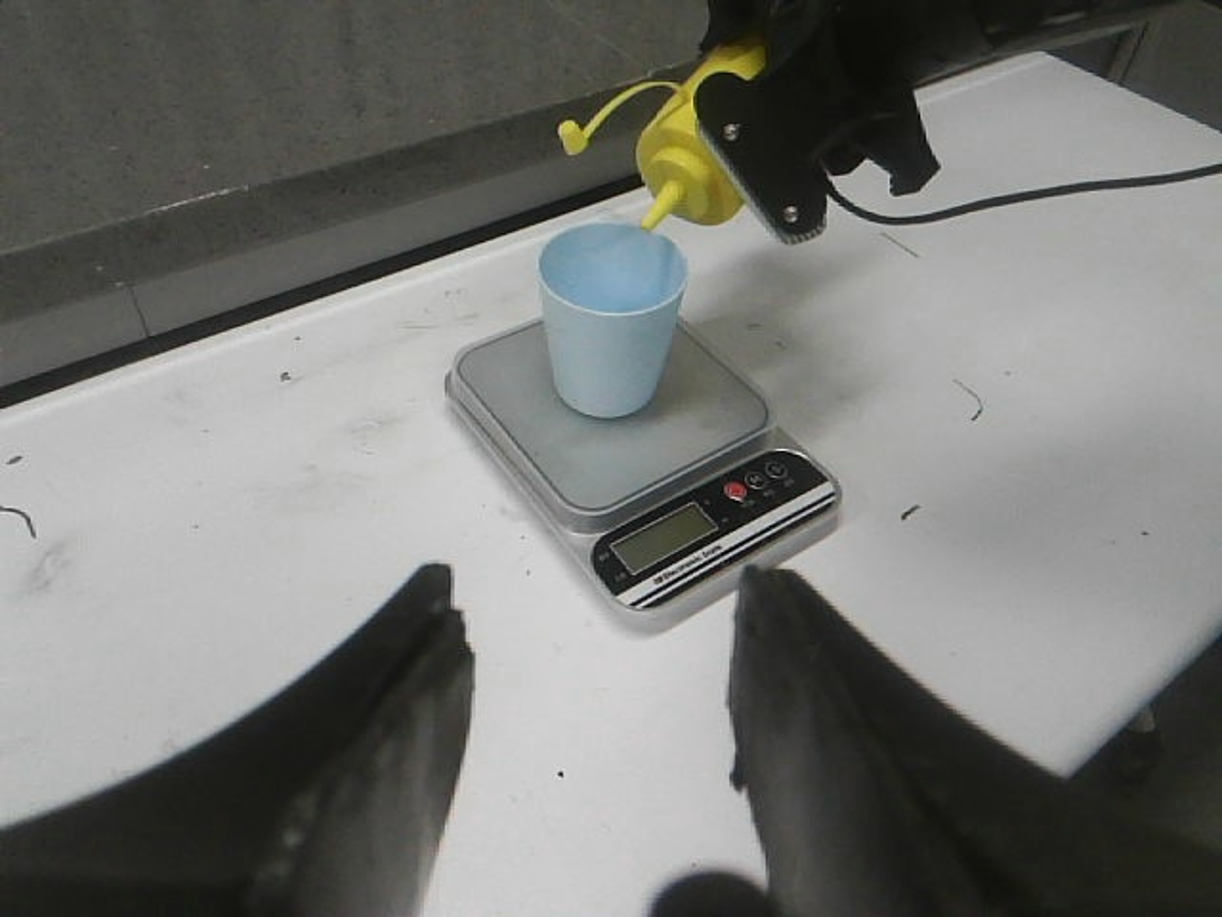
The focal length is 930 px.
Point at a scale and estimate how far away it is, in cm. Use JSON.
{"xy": [673, 495], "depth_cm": 48.3}
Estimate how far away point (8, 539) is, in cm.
47.7
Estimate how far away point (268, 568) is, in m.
0.471
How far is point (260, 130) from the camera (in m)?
0.550
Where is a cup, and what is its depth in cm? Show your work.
Pixel: (613, 277)
Opposite edges: (612, 224), (612, 417)
Span in the image = 417 - 224 = 193 px
Real span ≈ 10.0 cm
Distance = focal length × real span / span in the image = 930 × 10.0 / 193 = 48.2 cm
